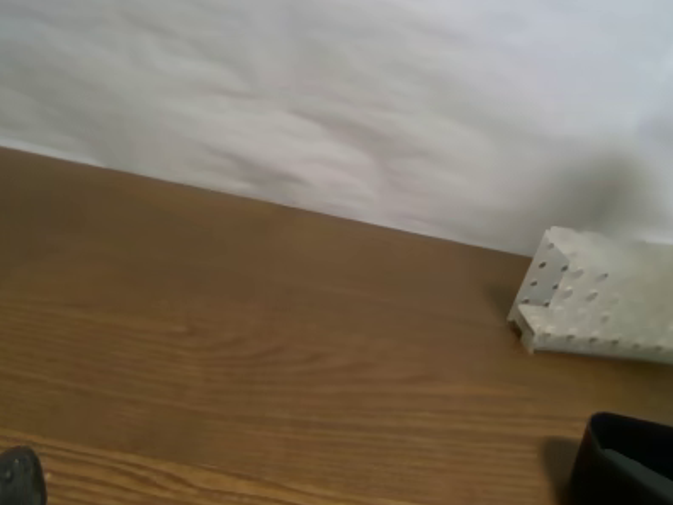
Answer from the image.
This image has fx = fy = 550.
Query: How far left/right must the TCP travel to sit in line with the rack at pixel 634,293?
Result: 24.6 cm to the right.
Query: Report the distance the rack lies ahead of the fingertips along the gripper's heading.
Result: 34.1 cm.
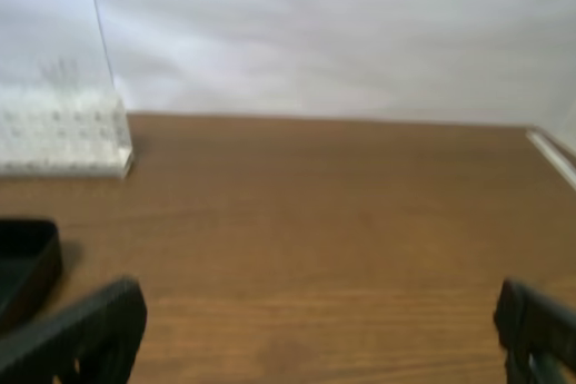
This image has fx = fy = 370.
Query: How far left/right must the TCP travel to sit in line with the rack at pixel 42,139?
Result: 31.7 cm to the left.
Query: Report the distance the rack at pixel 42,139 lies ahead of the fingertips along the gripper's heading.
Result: 30.5 cm.
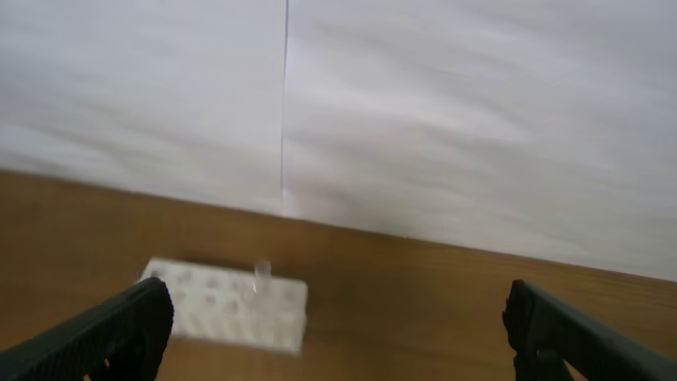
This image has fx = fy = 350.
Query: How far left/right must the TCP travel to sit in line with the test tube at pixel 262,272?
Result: 8.7 cm to the left.
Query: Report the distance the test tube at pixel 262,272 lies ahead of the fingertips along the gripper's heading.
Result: 22.5 cm.
